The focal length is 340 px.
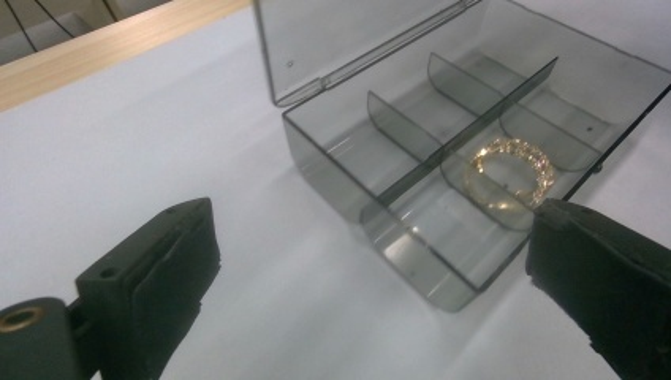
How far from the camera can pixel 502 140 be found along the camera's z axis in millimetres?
218

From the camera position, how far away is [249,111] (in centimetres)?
23.8

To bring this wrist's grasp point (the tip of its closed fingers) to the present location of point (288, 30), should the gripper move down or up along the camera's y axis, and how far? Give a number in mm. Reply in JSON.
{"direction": "up", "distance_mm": 82}

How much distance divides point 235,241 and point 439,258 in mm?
108

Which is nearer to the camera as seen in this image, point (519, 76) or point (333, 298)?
point (333, 298)

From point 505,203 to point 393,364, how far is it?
0.108m

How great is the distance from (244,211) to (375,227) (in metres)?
0.078

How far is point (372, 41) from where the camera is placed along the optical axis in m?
0.201

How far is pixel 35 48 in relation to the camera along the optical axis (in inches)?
41.92

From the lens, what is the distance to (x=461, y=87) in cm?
22.9

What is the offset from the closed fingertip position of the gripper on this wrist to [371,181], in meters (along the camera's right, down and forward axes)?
(0.011, -0.013, 0.091)

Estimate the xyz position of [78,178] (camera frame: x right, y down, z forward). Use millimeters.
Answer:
(-158, -8, 209)

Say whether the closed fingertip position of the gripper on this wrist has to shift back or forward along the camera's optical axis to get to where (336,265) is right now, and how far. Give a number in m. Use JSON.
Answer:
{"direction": "forward", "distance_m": 0.062}

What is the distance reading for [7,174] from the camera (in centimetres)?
21.0

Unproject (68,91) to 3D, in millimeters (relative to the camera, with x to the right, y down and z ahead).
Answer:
(-198, -73, 252)

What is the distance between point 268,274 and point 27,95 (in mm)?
272

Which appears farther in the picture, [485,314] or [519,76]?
[519,76]

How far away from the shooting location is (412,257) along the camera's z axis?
0.148 metres

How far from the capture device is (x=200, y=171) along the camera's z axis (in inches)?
8.27

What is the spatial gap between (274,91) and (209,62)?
0.128 m

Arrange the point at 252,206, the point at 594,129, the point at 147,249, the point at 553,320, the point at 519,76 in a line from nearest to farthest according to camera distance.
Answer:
the point at 147,249, the point at 553,320, the point at 252,206, the point at 594,129, the point at 519,76

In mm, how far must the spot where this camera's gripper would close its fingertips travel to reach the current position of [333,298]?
71

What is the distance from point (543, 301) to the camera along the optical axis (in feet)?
0.541

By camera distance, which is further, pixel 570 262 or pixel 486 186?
pixel 486 186

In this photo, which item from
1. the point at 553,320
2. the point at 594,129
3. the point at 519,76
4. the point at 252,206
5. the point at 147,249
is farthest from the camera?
the point at 519,76

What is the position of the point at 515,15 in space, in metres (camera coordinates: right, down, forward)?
(0.122, -0.119, 0.232)

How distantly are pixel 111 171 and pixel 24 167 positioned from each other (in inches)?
2.22
